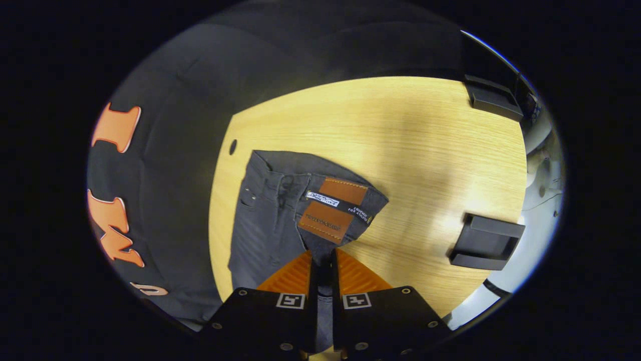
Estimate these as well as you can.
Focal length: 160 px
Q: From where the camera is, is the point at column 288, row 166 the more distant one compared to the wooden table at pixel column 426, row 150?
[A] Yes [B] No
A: A
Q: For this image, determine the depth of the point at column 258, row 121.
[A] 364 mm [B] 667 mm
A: A
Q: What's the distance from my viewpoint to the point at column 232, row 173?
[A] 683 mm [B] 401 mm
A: B
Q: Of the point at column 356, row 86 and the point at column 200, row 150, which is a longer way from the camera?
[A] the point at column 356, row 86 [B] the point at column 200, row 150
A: B
